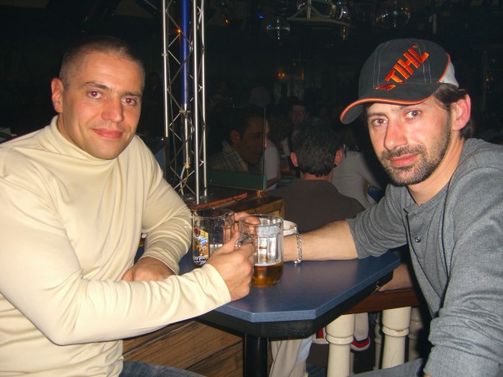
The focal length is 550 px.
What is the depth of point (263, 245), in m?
1.072
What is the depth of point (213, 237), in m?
1.161
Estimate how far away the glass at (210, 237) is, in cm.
120.5
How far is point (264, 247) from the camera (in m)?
1.072
